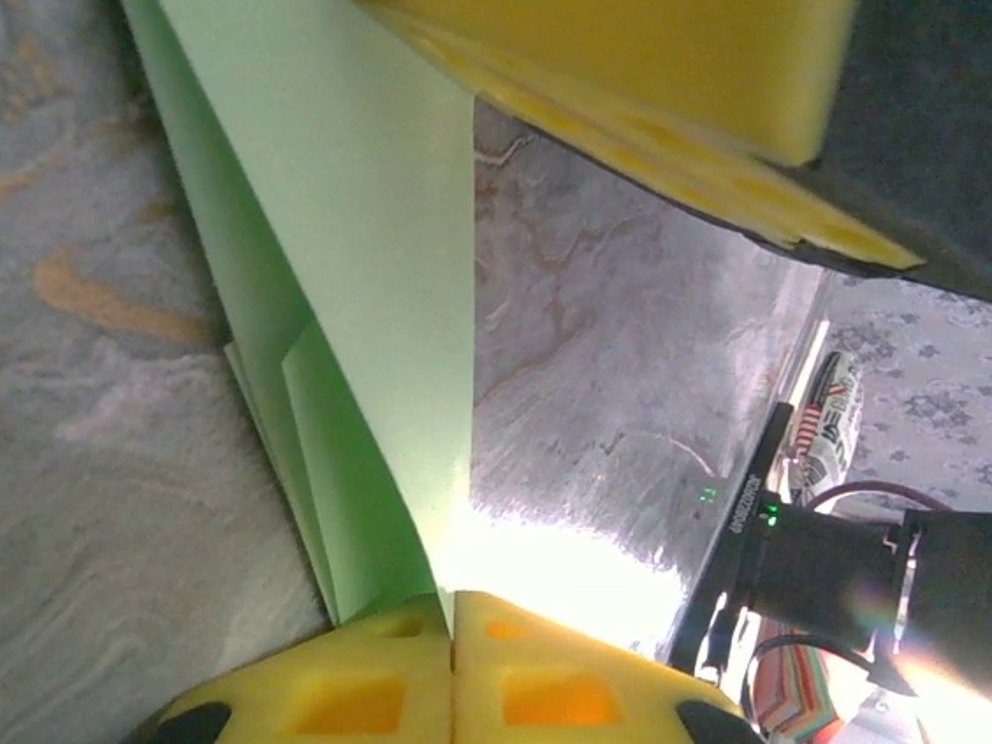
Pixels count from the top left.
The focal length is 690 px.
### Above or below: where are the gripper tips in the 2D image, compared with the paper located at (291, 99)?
below

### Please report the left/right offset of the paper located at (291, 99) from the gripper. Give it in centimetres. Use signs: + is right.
-1.4

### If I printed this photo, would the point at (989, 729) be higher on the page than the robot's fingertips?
no

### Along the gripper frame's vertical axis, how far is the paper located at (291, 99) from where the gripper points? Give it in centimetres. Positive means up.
6.8

